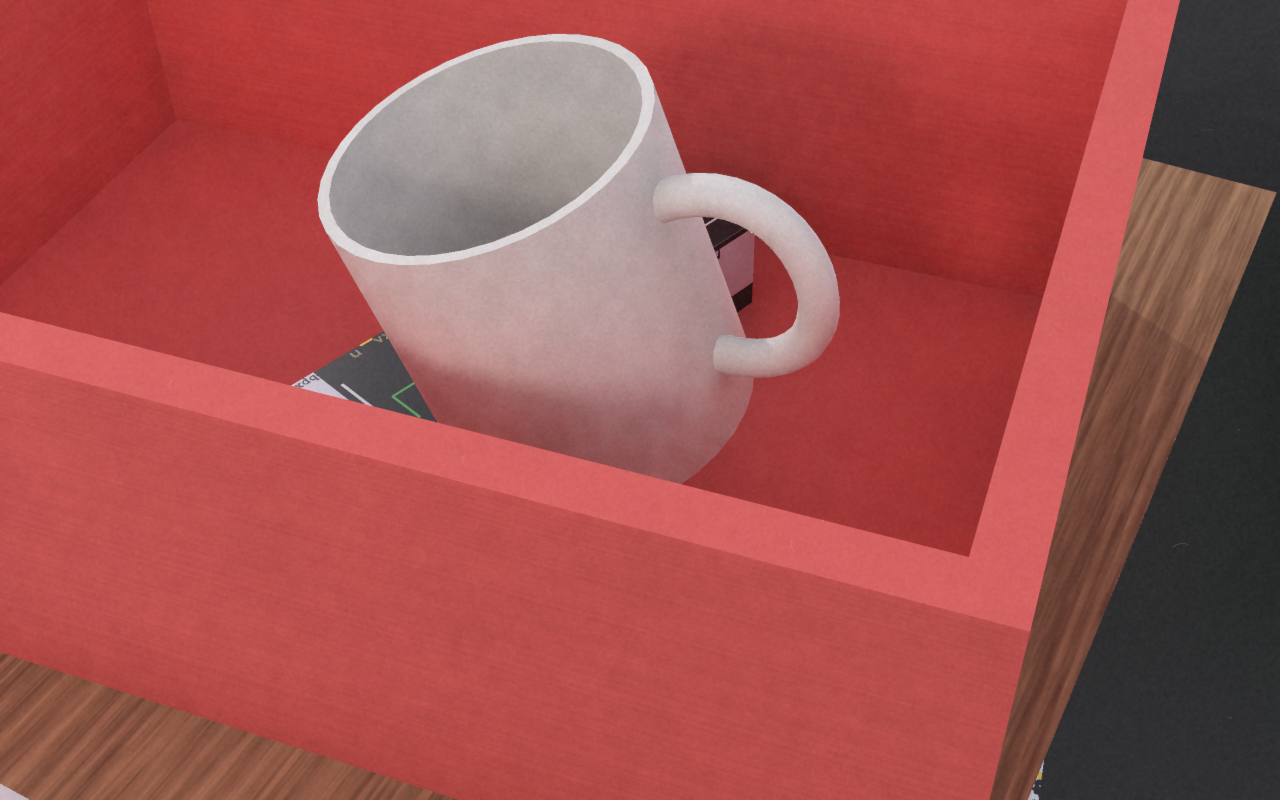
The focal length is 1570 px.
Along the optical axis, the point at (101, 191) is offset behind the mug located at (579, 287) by twenty-four centimetres.
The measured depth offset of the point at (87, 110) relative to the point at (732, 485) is ten centimetres.
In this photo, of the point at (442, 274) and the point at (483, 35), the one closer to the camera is the point at (442, 274).
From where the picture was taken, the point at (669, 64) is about fifty-three centimetres away.
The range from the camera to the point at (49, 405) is thirty-five centimetres.
